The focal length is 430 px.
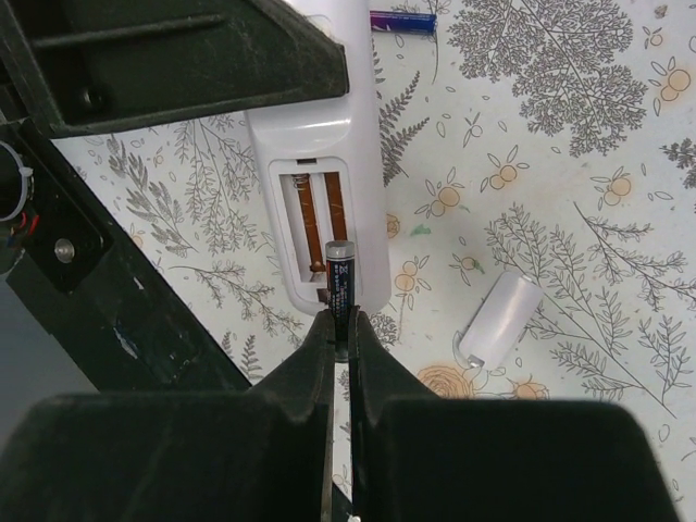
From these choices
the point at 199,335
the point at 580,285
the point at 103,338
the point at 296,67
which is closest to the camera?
the point at 296,67

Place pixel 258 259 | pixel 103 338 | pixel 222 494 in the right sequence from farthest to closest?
pixel 103 338 > pixel 258 259 > pixel 222 494

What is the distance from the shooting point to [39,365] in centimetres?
37.6

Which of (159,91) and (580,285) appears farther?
(580,285)

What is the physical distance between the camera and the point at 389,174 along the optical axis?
27.1 centimetres

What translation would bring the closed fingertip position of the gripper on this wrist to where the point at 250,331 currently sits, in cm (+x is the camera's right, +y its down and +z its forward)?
(-7.0, 2.9, 16.3)

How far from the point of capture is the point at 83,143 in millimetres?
330

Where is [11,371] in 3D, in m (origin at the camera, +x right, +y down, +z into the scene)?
(-0.309, 0.097, 0.387)

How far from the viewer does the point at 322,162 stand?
140mm

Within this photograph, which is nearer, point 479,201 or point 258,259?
point 479,201

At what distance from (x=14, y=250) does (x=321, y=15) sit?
1.239 feet

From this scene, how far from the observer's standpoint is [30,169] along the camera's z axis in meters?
0.334

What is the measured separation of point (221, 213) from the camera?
0.306 meters

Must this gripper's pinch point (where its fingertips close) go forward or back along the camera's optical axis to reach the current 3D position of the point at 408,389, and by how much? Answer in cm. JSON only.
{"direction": "back", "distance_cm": 6.9}

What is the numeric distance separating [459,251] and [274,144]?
16.0 cm

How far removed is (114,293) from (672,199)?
0.389 meters

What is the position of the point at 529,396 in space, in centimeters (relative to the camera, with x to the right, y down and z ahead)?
(11.3, 8.2, 26.6)

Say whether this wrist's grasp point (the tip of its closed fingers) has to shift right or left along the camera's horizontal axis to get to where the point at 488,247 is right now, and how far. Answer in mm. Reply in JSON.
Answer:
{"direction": "right", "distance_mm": 87}

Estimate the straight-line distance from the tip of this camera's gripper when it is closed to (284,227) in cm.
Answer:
4.0

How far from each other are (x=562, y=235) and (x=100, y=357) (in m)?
0.363

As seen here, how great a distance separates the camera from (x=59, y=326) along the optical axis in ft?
1.194

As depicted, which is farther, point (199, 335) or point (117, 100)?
point (199, 335)

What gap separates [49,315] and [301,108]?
35.0 cm

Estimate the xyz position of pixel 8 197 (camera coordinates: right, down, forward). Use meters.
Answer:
(-0.263, -0.053, 0.326)

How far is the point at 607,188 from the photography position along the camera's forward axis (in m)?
0.239

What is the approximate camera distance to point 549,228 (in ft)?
0.821

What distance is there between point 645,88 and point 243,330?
291 mm
